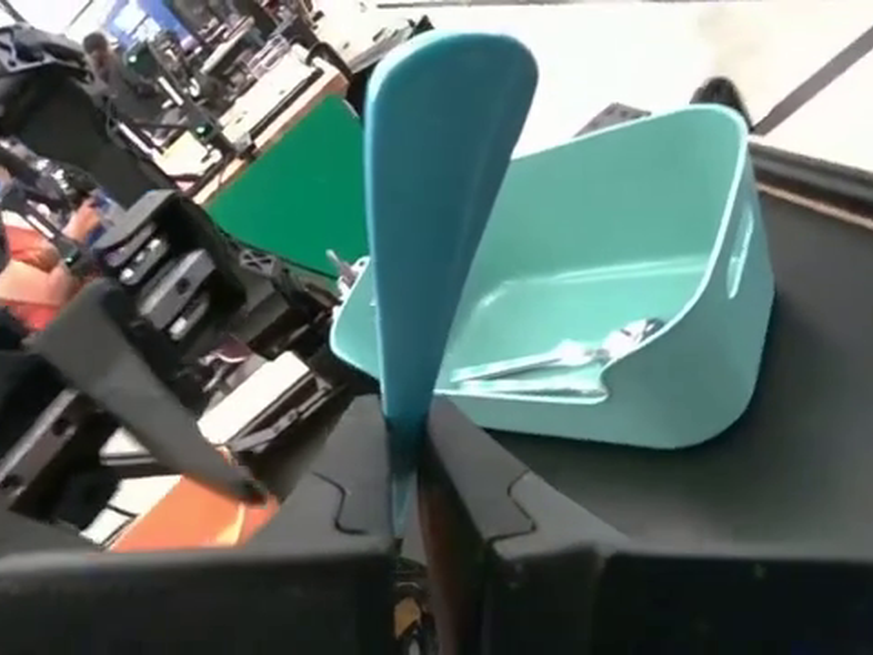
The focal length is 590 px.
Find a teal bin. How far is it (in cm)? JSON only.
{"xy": [622, 244], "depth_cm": 44.7}
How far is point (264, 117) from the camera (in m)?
1.602
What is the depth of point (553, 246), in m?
0.487
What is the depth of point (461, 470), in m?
0.075
